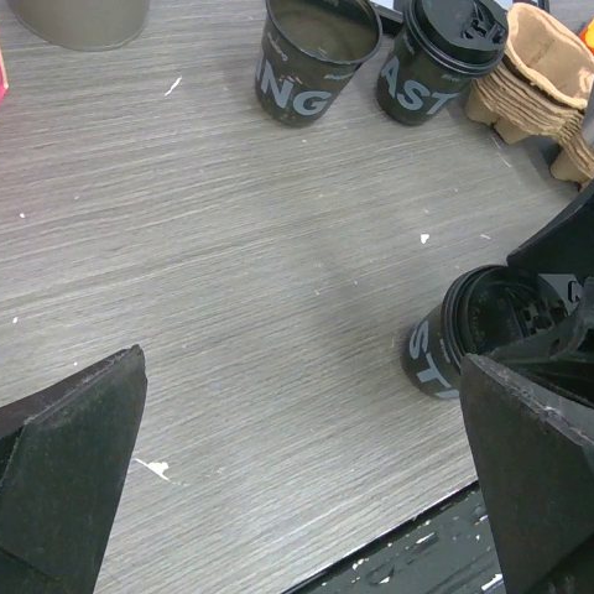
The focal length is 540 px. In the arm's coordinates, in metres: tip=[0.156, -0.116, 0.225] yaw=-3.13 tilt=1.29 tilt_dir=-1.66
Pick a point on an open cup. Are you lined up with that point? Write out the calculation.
Open cup: pixel (312, 56)
Where the gripper would land, going straight down: (192, 454)
Error right in the picture ≈ 0.046 m
Error up in the picture ≈ 0.252 m
Picture right, in the arm's axes = (cos(yaw), sin(yaw)) = (cos(-3.13), sin(-3.13)) = (-1.000, -0.012)
Picture up, in the arm's axes = (-sin(yaw), cos(yaw)) = (0.012, -1.000)
Move = error right · picture right + error up · picture up = 0.046 · (-1.000, -0.012) + 0.252 · (0.012, -1.000) = (-0.043, -0.253) m
New position = tip + move = (0.156, -0.116) + (-0.043, -0.253) = (0.113, -0.369) m
Length of the move = √((-0.043)² + (-0.253)²) = 0.257 m
Lined up (within 0.02 m)? 0.257 ≥ 0.02, so no
